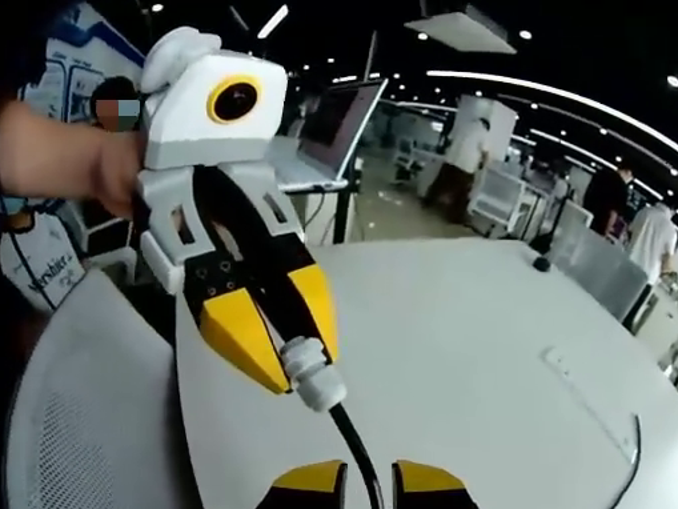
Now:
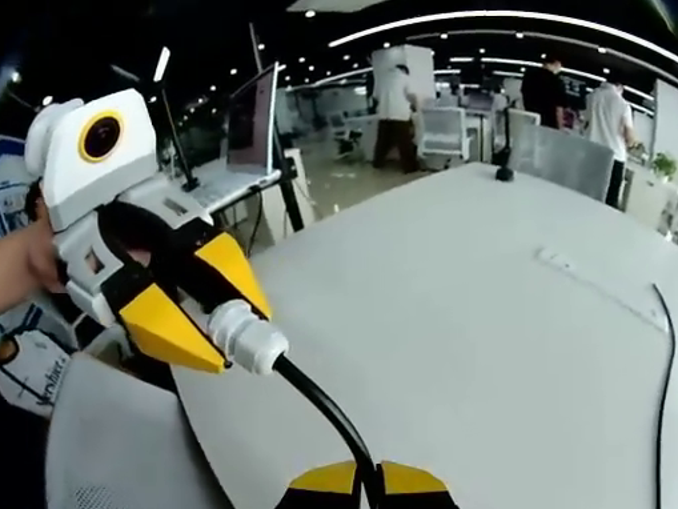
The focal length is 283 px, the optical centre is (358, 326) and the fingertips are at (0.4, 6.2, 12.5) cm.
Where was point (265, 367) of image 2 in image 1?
[324, 409]
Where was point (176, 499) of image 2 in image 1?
[141, 451]
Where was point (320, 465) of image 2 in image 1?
[304, 464]
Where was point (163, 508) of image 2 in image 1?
[125, 456]
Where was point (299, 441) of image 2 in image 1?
[280, 440]
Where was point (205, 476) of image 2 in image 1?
[174, 441]
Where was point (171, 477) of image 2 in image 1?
[140, 427]
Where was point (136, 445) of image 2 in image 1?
[119, 383]
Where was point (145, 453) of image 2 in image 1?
[125, 395]
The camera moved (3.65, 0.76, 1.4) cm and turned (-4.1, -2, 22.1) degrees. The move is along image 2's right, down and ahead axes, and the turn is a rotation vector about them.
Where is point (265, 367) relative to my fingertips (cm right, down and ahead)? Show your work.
Same point in image 1: (324, 409)
Lens distortion: small
Corrected for the turn = (324, 409) rotated by (4.1, 2, -22.1) degrees = (363, 392)
Shift in x = 363 − 265 = 98 px
Pixels from centre = 363 − 358 = 5 px
Depth = (focal length × move right − pixels from centre × move ahead) / shift = (283 × 3.65 − 5 × 1.4) / 98 = (1032.95 − 7) / 98 = 1025.95 / 98 = 10.5 cm
Right of the camera ≈ -3.6 cm
Down from the camera ≈ 1.6 cm
From the fingertips = (right, down, depth) − fingertips = (-3.6, 1.6, 10.5) − (0.4, 6.2, 12.5) = (-4.0, -4.6, -2.0) cm
Between the fingers? no
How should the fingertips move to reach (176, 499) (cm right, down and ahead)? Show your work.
Same point in image 1: (141, 451)
Lens distortion: too large to triangulate
Estimated depth ≈ 20.3 cm
Right of the camera ≈ -18.6 cm
Down from the camera ≈ 17.6 cm
From the fingertips = (right, down, depth) − fingertips = (-18.6, 17.6, 20.3) − (0.4, 6.2, 12.5) = (-19.0, 11.4, 7.8) cm
Between the fingers? no
